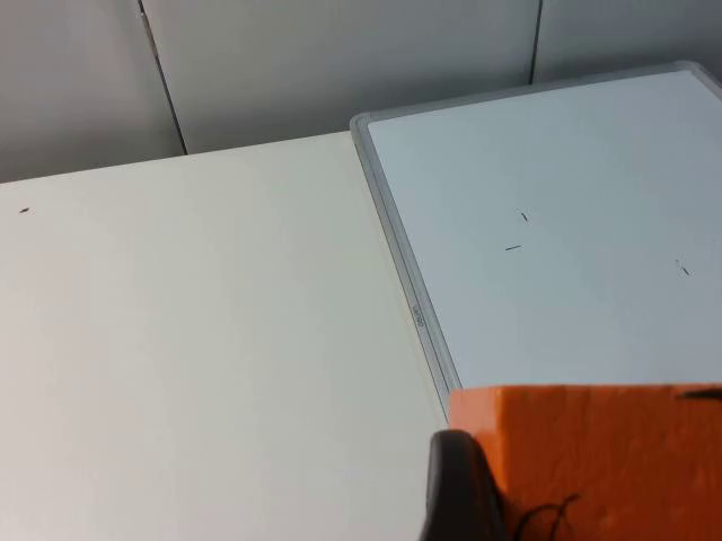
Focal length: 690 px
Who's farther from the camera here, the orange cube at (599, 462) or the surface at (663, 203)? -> The surface at (663, 203) lies farther out.
